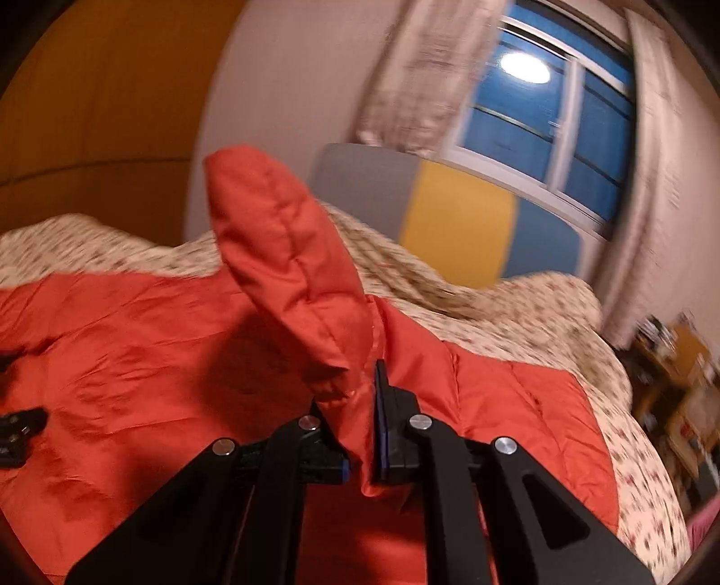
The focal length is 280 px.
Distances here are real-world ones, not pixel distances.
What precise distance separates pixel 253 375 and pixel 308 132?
138.7 cm

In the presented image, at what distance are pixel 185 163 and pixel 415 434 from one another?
1829mm

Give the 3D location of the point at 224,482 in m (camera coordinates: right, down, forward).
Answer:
(-0.033, 0.044, 0.051)

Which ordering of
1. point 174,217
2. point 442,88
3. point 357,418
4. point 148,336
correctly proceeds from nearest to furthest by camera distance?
point 357,418, point 148,336, point 442,88, point 174,217

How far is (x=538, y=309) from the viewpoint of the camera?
2.958 ft

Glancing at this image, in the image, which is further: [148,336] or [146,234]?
[146,234]

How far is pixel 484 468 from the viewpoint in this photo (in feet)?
0.213

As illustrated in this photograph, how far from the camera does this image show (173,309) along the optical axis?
250 mm

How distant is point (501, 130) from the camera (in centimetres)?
117.3

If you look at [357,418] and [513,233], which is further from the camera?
[513,233]

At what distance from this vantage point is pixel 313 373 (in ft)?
0.255

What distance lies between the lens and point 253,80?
44.73 inches

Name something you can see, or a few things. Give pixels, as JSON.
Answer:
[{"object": "window", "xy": [549, 116]}]

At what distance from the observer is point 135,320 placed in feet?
0.713

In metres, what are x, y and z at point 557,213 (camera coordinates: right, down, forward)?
(1.016, -0.459, 1.106)

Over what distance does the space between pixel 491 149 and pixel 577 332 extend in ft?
3.441

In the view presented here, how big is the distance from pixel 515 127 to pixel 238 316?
1.658 metres

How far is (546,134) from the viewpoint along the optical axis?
108.8cm
